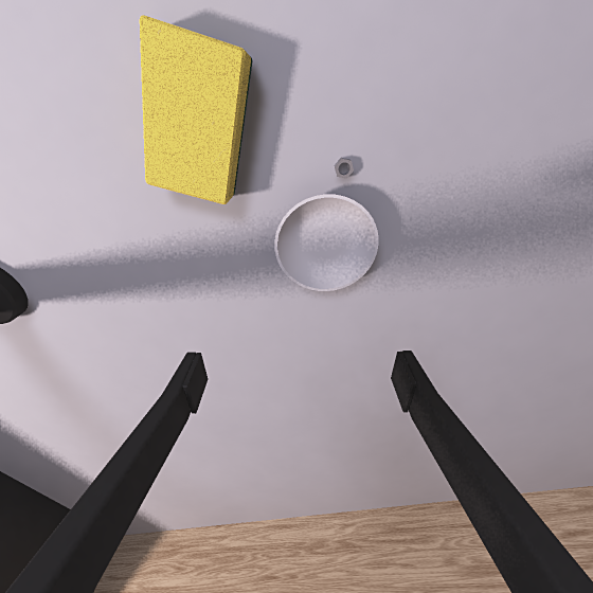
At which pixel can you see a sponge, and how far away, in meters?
[192,109], 0.219 meters

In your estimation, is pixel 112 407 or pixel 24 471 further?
pixel 24 471

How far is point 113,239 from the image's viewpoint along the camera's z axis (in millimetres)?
318

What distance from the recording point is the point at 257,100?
24.2 cm

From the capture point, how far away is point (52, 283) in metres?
0.353

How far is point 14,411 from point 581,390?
0.962 meters

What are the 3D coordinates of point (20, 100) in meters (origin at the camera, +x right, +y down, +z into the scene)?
(-0.245, -0.174, 0.248)

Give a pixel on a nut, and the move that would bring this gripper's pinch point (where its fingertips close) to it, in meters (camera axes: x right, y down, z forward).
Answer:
(349, 168), offset (0.049, -0.149, 0.145)

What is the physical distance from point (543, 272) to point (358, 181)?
0.810 feet

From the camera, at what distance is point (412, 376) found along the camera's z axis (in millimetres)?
102

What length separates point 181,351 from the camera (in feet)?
1.352

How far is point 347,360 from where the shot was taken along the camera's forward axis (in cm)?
41.3

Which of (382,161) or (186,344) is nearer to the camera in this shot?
(382,161)

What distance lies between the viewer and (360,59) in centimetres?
22.6

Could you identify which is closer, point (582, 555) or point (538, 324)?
point (538, 324)

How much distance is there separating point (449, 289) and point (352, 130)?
0.707ft

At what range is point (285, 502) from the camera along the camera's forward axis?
68.7 cm

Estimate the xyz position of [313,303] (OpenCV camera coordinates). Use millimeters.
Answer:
(22, 9, 358)

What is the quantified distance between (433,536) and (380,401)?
1.375ft

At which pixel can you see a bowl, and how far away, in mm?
(326, 243), 308 mm
